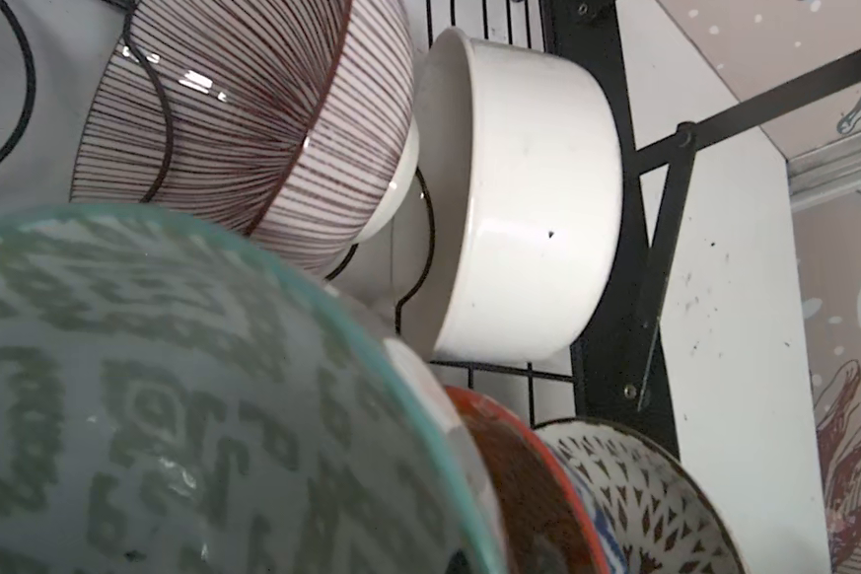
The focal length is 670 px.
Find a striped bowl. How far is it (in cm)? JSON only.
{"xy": [268, 32], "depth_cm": 20.1}
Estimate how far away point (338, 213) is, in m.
0.147
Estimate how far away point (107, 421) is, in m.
0.129
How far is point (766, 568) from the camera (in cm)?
43.0
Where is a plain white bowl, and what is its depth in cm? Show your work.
Position in the image: (519, 147)
Edges: (506, 362), (523, 48)
Apparent span = sqrt((523 - 506)^2 + (362 - 48)^2) = 314 px
Real span: about 9.2 cm
Depth = focal length * real span / apparent span = 670 * 9.2 / 314 = 19.6 cm
